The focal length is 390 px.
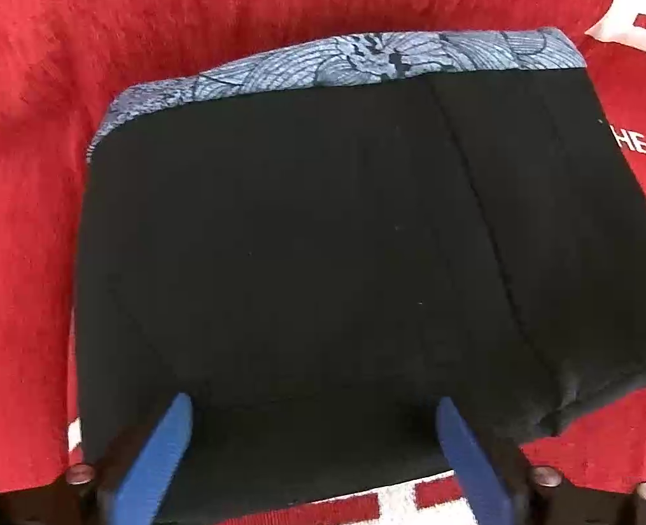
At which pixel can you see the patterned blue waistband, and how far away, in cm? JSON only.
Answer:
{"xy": [373, 55], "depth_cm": 16.5}

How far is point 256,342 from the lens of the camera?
12.0cm

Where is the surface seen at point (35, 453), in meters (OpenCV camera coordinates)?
(-0.169, 0.109, 0.164)

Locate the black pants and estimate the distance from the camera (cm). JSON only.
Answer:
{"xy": [341, 265], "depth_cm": 13.2}

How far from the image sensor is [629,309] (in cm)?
12.0

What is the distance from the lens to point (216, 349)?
0.389 feet

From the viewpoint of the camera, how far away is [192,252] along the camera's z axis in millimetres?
131

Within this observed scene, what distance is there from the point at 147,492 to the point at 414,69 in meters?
0.190

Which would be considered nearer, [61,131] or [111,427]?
[111,427]

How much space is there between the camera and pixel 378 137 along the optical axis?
0.503 ft

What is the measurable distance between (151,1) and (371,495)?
0.901ft

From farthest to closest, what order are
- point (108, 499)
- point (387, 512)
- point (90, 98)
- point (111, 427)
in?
point (90, 98) > point (387, 512) > point (111, 427) > point (108, 499)

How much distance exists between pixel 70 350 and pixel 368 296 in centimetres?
18.5

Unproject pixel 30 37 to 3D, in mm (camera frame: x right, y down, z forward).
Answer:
(-165, -134, 150)

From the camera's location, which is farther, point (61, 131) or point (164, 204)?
point (61, 131)

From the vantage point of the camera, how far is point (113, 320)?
121mm

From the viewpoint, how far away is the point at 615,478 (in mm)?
156

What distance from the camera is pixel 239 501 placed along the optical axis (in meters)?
0.101

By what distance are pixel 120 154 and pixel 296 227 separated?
0.280 ft
